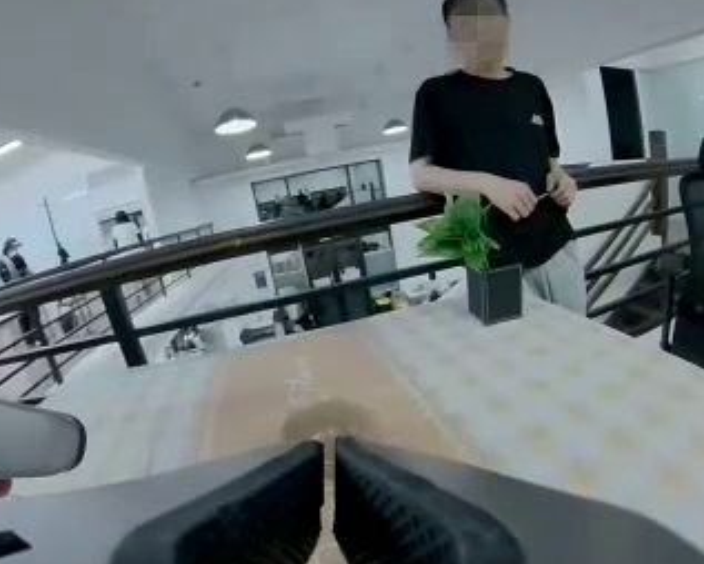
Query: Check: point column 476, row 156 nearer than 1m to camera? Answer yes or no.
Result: Yes.
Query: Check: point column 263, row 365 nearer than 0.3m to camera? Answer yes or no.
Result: No.
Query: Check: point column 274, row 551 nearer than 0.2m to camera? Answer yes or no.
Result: Yes.
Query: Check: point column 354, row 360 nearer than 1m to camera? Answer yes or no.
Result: Yes.
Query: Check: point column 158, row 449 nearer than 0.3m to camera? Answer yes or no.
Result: No.
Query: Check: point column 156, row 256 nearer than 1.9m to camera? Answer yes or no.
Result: Yes.
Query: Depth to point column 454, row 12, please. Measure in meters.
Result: Roughly 0.780m.
